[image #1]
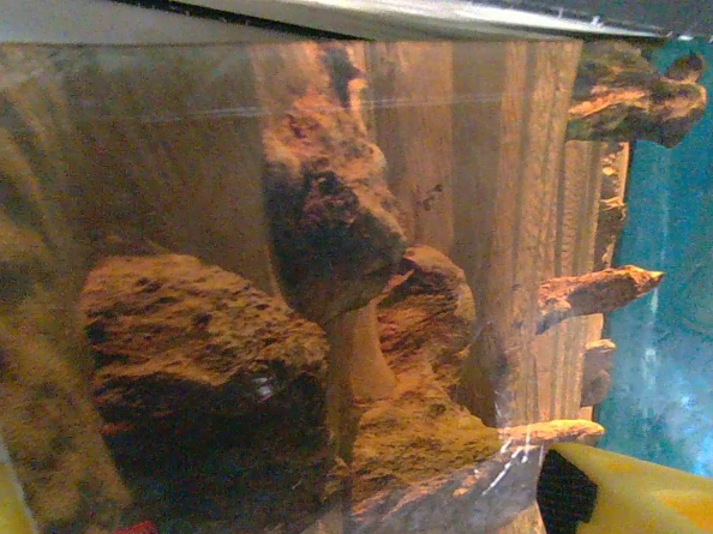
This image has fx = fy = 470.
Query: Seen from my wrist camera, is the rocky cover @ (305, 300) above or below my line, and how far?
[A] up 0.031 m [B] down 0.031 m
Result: A
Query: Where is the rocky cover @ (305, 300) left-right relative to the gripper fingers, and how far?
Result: Left 0.004 m
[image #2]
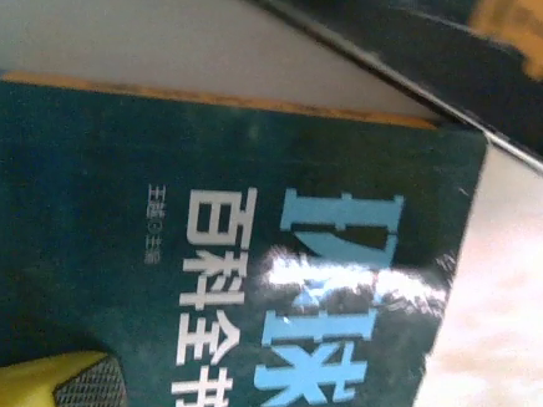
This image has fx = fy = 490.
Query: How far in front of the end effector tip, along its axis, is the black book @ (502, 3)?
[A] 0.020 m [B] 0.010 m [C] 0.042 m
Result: A
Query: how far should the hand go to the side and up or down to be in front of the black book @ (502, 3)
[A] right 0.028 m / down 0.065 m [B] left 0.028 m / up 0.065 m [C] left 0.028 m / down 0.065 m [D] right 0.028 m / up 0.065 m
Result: D
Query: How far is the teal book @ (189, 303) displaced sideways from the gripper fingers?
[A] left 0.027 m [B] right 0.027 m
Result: A
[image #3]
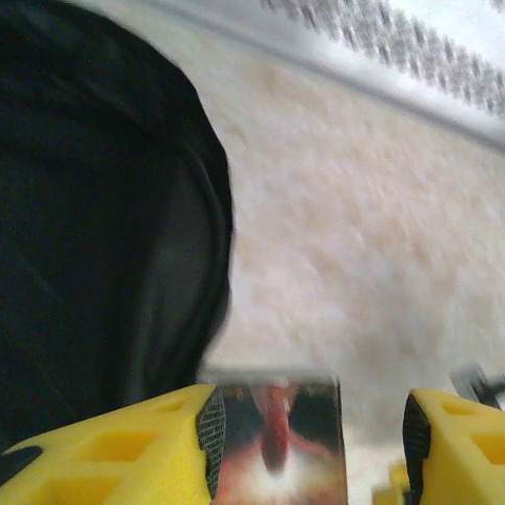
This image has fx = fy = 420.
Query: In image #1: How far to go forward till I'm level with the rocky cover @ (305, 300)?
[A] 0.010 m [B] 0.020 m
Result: A
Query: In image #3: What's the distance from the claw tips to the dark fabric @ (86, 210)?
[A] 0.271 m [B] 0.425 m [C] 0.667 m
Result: A
